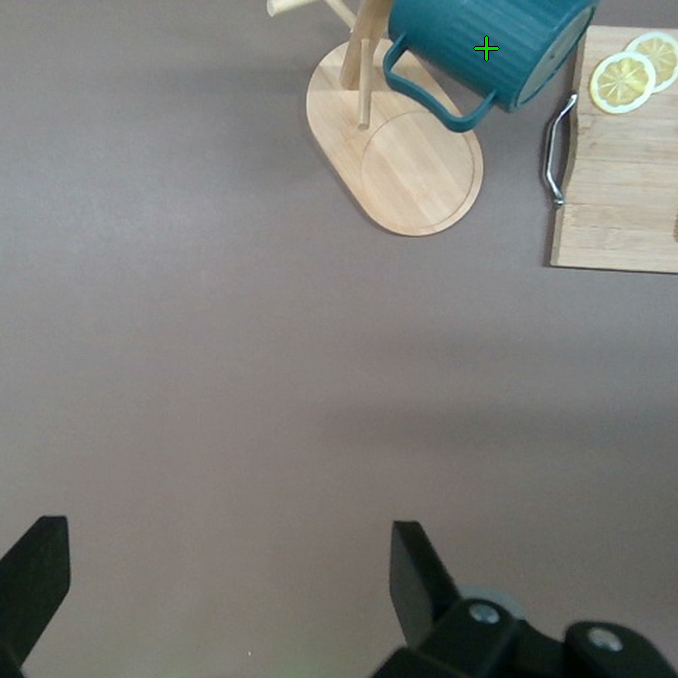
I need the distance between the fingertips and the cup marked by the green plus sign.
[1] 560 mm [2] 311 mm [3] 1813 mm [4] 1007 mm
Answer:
[2] 311 mm
